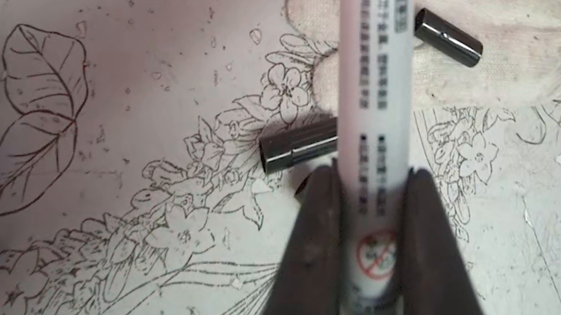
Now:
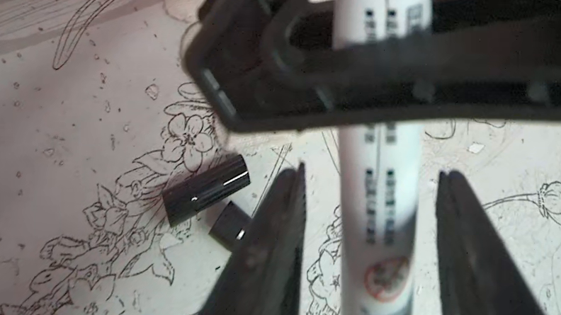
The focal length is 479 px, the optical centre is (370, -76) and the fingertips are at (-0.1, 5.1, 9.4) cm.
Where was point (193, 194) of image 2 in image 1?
[287, 148]
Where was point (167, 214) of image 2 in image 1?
[261, 160]
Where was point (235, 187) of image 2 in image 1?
[326, 149]
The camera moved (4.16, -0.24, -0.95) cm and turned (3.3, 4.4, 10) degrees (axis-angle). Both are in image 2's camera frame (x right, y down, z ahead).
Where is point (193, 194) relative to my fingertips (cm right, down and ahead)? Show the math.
In image 1: (287, 148)
Lens distortion: small
Without the rotation = (287, 148) rotated by (-3.3, -4.4, -10) degrees = (290, 201)
Disparity in x = 290 − 193 = 97 px
Pixels from centre = 290 − 370 = -80 px
Depth = (focal length × move right − pixels from centre × move ahead) / disparity = (479 × 4.16 − (-80) × (-0.95)) / 97 = (1992.64 − 76) / 97 = 1916.64 / 97 = 19.8 cm
Right of the camera ≈ -7.3 cm
Down from the camera ≈ 10.5 cm
Offset = (right, down, depth) − fingertips = (-7.3, 10.5, 19.8) − (-0.1, 5.1, 9.4) = (-7.2, 5.4, 10.4) cm
Would closing now pinch that exact spot? no
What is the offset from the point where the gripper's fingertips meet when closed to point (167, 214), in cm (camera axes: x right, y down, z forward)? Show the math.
In image 1: (261, 160)
Lens distortion: small
Without the rotation = (261, 160) rotated by (-3.3, -4.4, -10) degrees = (265, 219)
Disparity in x = 265 − 167 = 98 px
Pixels from centre = 265 − 370 = -105 px
Depth = (focal length × move right − pixels from centre × move ahead) / disparity = (479 × 4.16 − (-105) × (-0.95)) / 98 = (1992.64 − 99.75) / 98 = 1892.89 / 98 = 19.3 cm
Right of the camera ≈ -8.2 cm
Down from the camera ≈ 10.9 cm
Offset = (right, down, depth) − fingertips = (-8.2, 10.9, 19.3) − (-0.1, 5.1, 9.4) = (-8.1, 5.8, 9.9) cm
Would closing now pinch that exact spot? no
